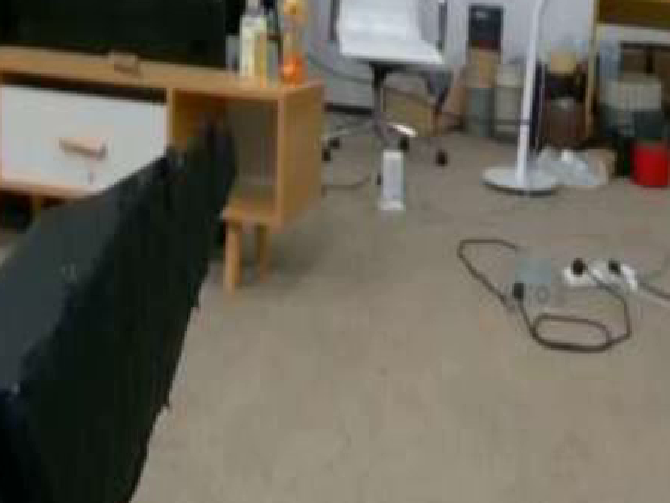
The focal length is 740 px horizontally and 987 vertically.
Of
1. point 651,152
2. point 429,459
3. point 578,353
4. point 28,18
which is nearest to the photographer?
point 429,459

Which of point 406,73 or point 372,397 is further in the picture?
point 406,73

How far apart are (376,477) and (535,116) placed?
245.8 cm

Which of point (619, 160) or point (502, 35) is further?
point (502, 35)

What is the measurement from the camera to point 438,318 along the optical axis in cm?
182.4

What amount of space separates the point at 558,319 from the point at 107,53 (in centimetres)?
135.6

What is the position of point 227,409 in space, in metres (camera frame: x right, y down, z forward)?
(-0.181, 0.208, 1.419)

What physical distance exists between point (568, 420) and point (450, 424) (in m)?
0.229

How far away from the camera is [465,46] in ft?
15.158

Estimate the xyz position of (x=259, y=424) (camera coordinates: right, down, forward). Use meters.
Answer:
(-0.121, 0.223, 1.376)

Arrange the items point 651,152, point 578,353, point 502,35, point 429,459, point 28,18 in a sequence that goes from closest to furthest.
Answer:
point 429,459 < point 578,353 < point 28,18 < point 651,152 < point 502,35

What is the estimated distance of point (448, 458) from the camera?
127.2 centimetres

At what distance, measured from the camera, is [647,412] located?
1413 mm

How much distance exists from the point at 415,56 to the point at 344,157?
497 mm

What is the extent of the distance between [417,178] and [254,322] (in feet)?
5.032

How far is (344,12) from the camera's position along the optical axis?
3388 mm

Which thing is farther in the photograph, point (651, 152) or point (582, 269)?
point (651, 152)

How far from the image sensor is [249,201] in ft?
6.374

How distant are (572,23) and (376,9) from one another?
5.161ft

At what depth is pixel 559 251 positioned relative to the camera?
229.8 cm

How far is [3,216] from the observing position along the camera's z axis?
2.320 meters

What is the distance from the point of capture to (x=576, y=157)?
3205 millimetres

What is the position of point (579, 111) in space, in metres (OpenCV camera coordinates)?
(1.230, -0.523, 3.548)
